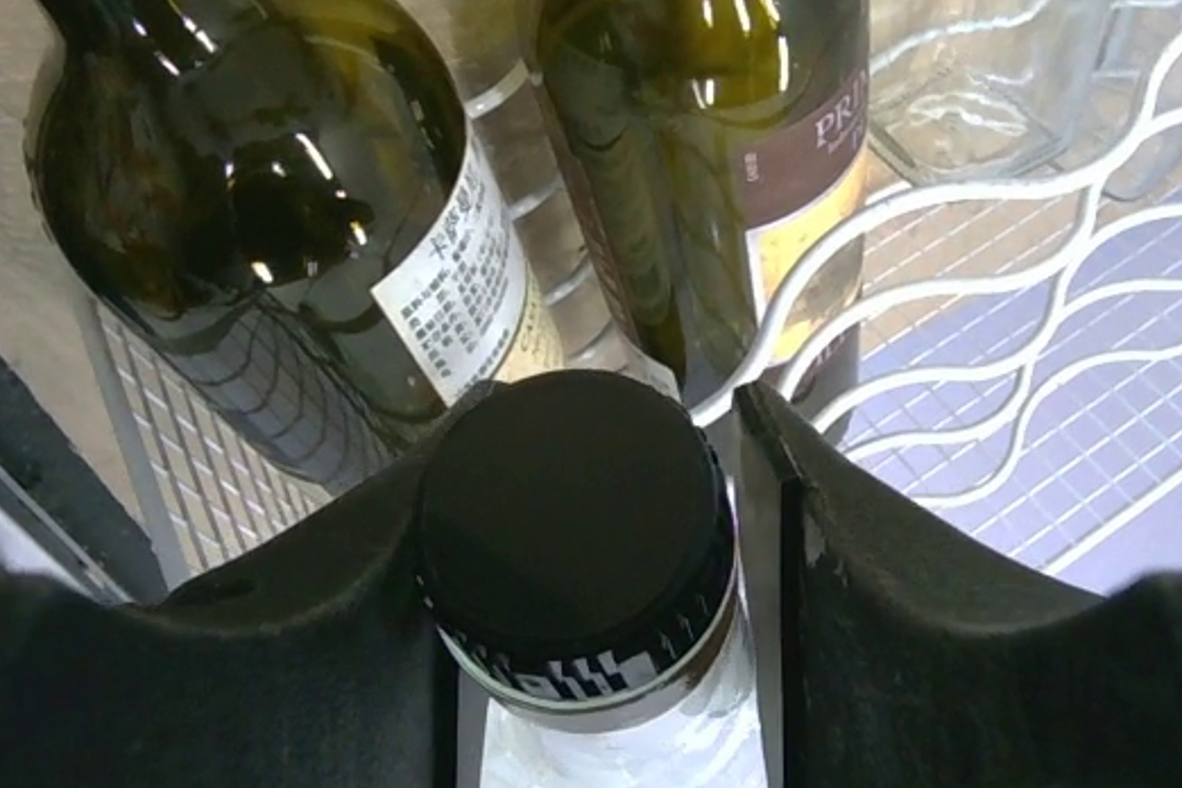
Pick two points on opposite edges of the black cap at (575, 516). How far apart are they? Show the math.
Actual span ≈ 3.3 cm
Endpoints: (575, 372), (575, 700)
Span in the image = 700 − 372 = 328 px
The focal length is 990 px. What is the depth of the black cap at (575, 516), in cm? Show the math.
Distance = focal length × actual span / span in the image = 990 × 3.3 / 328 = 10.0 cm
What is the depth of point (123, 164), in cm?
14.8
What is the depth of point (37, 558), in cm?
28.2
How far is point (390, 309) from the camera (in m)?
0.17
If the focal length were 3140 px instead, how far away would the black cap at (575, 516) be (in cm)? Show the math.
Distance = focal length × actual span / span in the image = 3140 × 3.3 / 328 = 31.6 cm
